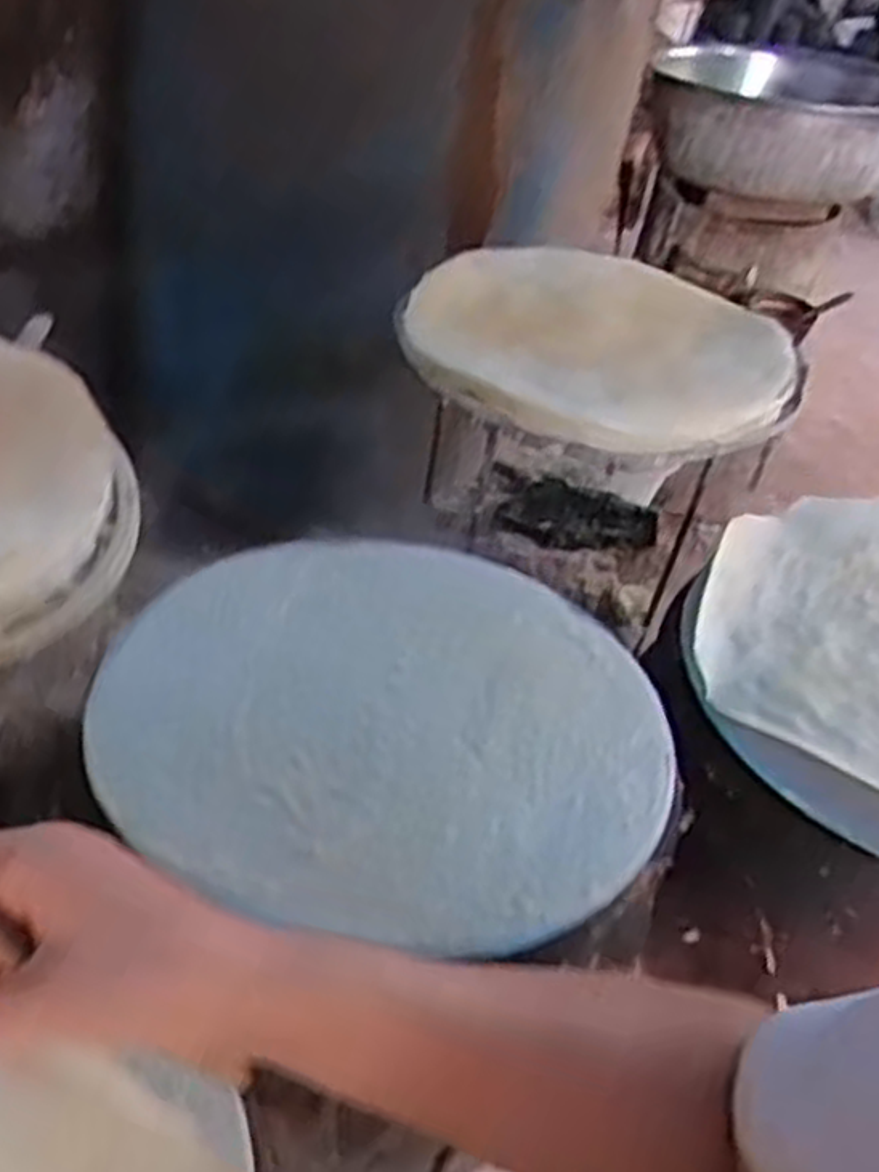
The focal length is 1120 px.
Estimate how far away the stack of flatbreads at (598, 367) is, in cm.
111.1
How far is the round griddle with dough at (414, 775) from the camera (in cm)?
73.7
